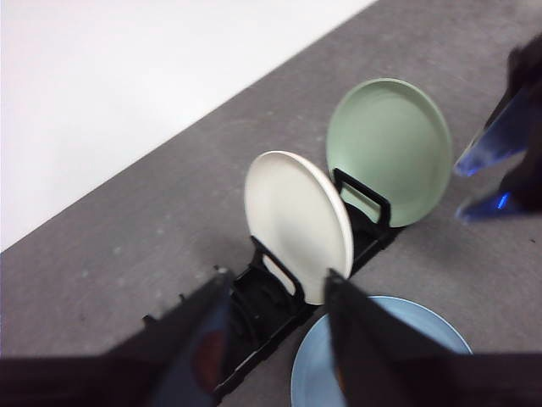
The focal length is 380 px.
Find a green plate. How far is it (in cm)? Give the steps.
Position in the image: (388, 135)
Opposite edges: (342, 100), (443, 191)
Apparent size = √((443 − 342)² + (191 − 100)²) = 136 px
Real size ≈ 18.4 cm
Distance from the camera = focal length × real size / apparent size = 380 × 18.4 / 136 = 51.4 cm
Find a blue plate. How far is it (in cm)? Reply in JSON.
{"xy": [315, 386], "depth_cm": 45.0}
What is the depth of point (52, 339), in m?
0.61
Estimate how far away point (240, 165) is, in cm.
74.1
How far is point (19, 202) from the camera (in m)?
0.74
